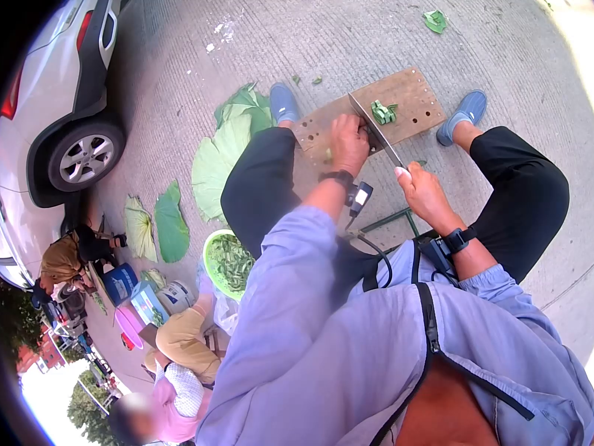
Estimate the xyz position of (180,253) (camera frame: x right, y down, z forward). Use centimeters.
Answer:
(-65.0, 16.3, 114.6)

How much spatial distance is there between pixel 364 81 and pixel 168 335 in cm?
123.1

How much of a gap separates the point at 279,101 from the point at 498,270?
77.0 centimetres

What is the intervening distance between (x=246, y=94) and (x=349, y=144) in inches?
23.03

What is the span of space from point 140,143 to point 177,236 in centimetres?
60.4

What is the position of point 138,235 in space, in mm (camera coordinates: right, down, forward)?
(-1015, 71, 1198)

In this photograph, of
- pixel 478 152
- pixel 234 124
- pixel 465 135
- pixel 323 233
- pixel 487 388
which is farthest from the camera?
pixel 234 124

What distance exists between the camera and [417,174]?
0.372 meters

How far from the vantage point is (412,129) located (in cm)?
44.8

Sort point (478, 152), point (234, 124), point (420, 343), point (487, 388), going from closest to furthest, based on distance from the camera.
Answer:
point (487, 388) < point (420, 343) < point (478, 152) < point (234, 124)

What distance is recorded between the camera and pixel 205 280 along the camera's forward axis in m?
1.071

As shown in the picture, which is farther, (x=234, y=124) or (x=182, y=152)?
(x=182, y=152)

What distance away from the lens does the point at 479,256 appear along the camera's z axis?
0.293 metres

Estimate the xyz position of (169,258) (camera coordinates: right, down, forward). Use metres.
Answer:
(-0.761, 0.196, 1.184)

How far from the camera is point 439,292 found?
214mm

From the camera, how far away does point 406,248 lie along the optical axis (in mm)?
409

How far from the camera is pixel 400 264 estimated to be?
40.0cm

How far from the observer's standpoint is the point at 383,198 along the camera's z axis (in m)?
0.744

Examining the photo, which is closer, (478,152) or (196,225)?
(478,152)

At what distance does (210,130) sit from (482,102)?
3.402 feet

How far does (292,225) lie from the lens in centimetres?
35.1

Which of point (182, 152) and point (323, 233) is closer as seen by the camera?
point (323, 233)

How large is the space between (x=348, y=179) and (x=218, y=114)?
71.8 cm
